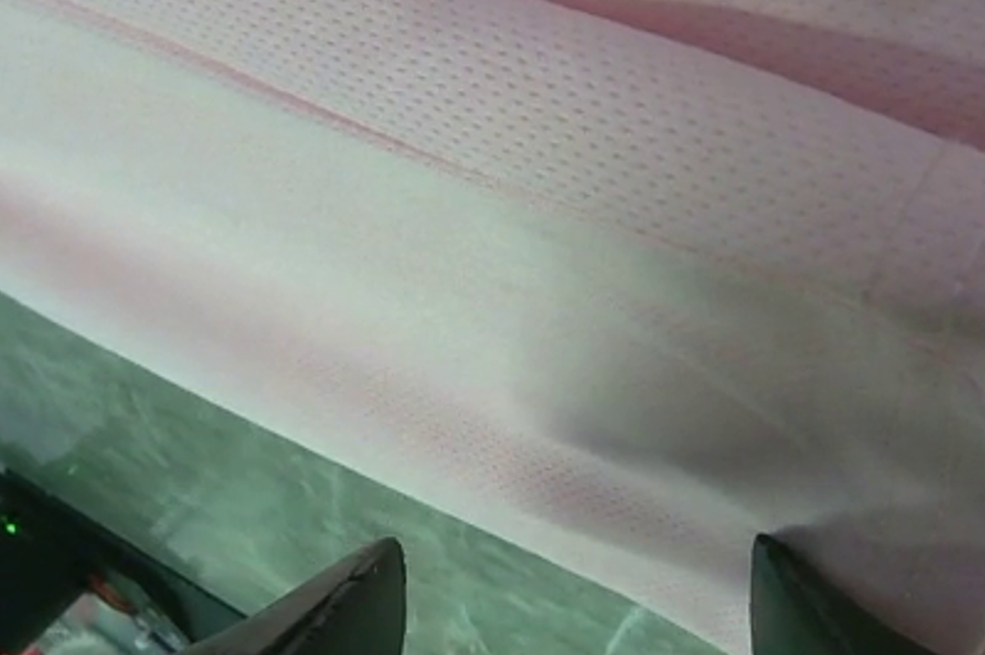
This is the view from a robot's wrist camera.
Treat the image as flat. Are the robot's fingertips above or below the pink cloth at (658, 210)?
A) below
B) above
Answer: A)
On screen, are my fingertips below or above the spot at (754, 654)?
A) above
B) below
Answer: A)
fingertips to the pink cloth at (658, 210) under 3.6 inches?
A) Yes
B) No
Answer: A)
